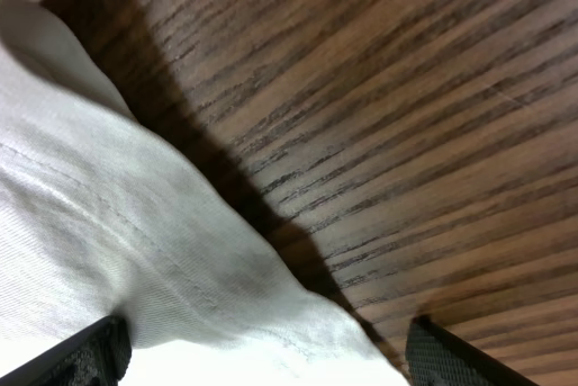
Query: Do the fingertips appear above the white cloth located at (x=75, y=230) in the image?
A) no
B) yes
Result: A) no
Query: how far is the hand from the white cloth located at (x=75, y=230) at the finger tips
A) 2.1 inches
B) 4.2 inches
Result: A) 2.1 inches
